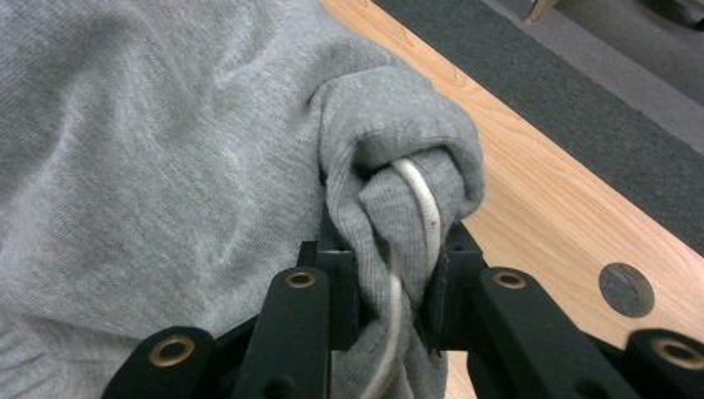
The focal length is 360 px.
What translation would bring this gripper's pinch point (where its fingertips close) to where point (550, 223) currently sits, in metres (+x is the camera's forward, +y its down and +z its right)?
(0.236, 0.017, 0.184)

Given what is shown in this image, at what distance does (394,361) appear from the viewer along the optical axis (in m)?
0.078

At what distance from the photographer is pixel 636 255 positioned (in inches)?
13.37

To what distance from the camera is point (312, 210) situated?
0.103m

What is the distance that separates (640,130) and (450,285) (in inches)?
56.72

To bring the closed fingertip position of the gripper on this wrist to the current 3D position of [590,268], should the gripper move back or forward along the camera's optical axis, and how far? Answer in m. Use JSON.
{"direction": "forward", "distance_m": 0.218}

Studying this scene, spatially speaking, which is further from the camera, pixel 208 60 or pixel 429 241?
pixel 208 60

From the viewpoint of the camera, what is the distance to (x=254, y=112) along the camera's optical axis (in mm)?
102

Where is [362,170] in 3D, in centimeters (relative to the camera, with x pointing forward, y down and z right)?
(8.1, -0.6, 0.3)

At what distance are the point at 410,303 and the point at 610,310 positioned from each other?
1.076 feet

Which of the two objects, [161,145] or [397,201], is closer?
[397,201]

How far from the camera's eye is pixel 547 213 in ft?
1.156

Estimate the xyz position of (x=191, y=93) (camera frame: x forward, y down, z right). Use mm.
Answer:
(111, -33, -49)

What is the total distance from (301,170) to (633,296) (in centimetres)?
36.8

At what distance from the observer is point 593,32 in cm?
135.3

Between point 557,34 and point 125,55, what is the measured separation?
5.245ft

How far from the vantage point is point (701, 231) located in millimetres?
1015

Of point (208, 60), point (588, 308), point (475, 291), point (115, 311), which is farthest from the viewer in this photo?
point (588, 308)

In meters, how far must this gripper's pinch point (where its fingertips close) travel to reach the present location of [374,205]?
0.037

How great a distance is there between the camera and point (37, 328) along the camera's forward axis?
92 mm

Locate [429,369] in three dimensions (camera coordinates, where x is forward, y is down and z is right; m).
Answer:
(0.082, 0.039, 0.018)

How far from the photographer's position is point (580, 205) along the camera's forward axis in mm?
359

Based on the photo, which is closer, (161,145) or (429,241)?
(429,241)

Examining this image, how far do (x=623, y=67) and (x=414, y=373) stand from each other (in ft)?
5.315

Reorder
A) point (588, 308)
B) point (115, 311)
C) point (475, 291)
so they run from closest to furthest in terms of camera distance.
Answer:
point (475, 291) → point (115, 311) → point (588, 308)

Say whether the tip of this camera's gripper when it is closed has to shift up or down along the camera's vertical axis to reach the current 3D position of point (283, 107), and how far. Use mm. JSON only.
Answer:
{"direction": "up", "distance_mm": 32}

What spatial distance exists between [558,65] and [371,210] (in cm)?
147.5
